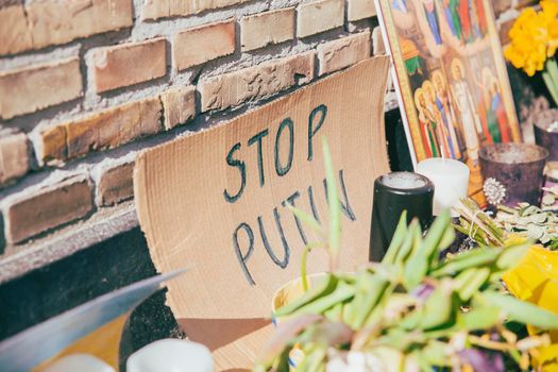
Estimate depth: the weathered brick at (100, 131).
Roughly 1.22 m
From the image, estimate how long the glass votive candle at (394, 205) really is.
Roughly 0.12 m
what is distance of the glass votive candle at (394, 205) to the camera
Roughly 1.32 m
the depth at the green leaf at (332, 202)?
Roughly 1.13 m
